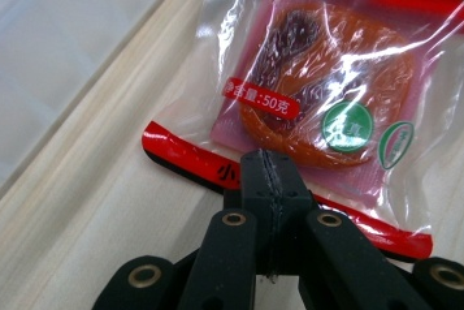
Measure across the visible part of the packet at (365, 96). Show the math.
Actual span ~ 13.2 cm
Edge pixels: (197, 34), (460, 132)
Span in the image = sqrt((460 - 197)**2 + (132 - 34)**2) = 281 px
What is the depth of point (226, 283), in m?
0.050
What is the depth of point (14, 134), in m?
0.100
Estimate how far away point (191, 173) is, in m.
0.114
